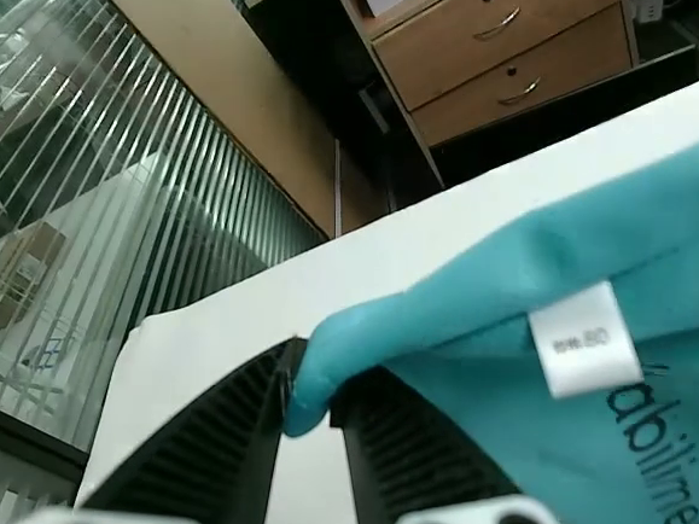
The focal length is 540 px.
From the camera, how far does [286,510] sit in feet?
1.433

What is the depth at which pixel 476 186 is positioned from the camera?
560 mm

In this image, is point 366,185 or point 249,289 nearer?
point 249,289

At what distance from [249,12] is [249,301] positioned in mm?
1269

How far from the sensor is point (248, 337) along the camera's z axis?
0.596m

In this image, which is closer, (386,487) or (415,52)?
(386,487)

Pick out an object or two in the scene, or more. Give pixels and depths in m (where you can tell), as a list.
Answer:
- teal shirt (539, 343)
- wooden drawer cabinet (502, 41): 1.329 m

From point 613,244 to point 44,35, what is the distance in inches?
44.18

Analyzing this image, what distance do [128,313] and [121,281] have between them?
5.9cm

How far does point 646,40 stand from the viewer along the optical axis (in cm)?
165.1

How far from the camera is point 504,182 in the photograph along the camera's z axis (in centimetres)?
54.4

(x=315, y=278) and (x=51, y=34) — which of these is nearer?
(x=315, y=278)

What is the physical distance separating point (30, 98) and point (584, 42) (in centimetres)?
117.8

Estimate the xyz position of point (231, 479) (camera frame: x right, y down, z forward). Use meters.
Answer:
(-0.019, 0.035, 0.087)

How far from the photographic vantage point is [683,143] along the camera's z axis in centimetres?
46.8

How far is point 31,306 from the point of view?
771mm

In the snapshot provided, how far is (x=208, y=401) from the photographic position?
0.102m

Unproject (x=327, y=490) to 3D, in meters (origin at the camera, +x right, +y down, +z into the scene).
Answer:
(-0.017, 0.180, 0.429)
